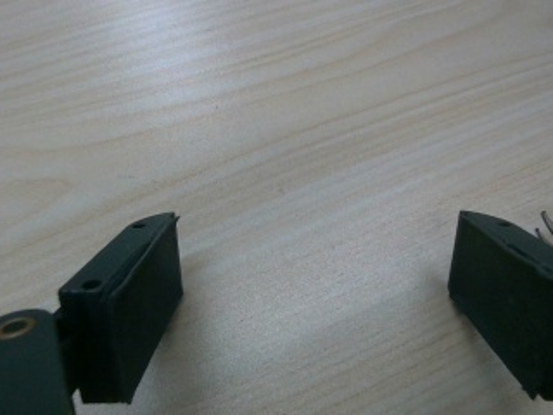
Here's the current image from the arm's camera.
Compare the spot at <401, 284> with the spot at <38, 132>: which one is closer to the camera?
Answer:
The nearer one is the spot at <401, 284>.
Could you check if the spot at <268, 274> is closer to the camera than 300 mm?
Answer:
yes
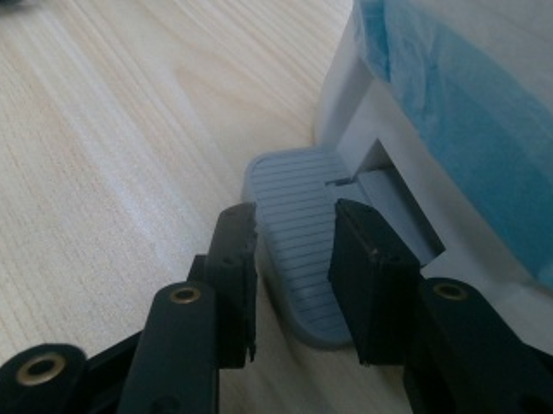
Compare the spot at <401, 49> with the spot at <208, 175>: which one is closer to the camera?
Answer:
The nearer one is the spot at <401, 49>.
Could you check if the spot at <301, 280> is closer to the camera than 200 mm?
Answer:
yes
